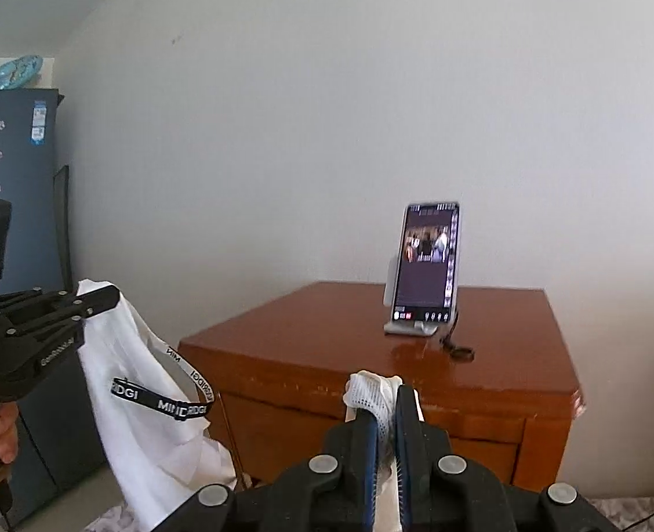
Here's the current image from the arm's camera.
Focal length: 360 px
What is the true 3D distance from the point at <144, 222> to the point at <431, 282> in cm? approximately 100.6 centimeters
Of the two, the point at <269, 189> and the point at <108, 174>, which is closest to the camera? the point at <269, 189>
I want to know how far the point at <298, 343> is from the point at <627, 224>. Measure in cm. approximately 58.8 centimeters
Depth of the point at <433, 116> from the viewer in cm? approximately 61.1 centimeters
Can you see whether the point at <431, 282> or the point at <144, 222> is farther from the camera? the point at <144, 222>
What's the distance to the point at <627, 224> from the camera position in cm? approximately 46.4 centimeters
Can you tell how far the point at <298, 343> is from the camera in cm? approximately 41.3 centimeters
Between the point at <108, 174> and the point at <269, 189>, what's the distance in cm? approximately 81.9 centimeters
